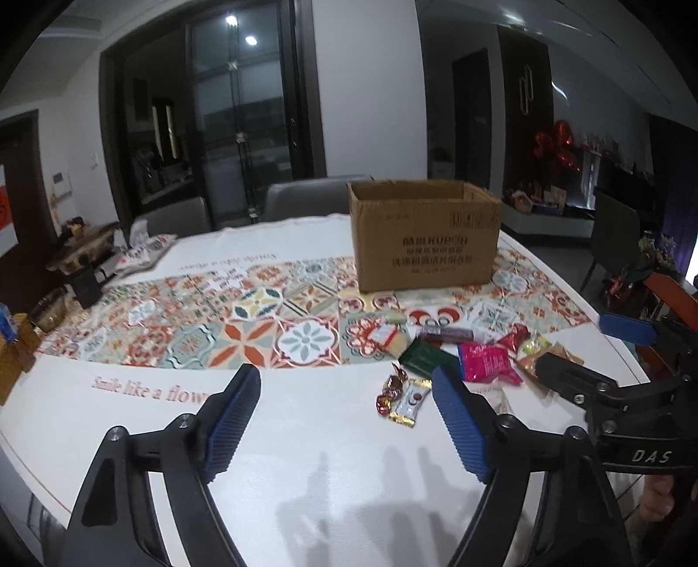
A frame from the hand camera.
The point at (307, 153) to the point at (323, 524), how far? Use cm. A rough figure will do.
163 centimeters
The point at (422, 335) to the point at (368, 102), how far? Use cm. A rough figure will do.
140 centimeters
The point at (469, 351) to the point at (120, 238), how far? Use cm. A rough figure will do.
220 centimeters
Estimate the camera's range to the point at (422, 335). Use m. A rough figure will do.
0.32 meters
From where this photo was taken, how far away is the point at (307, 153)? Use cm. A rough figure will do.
141 centimeters
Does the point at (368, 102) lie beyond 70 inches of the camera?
no
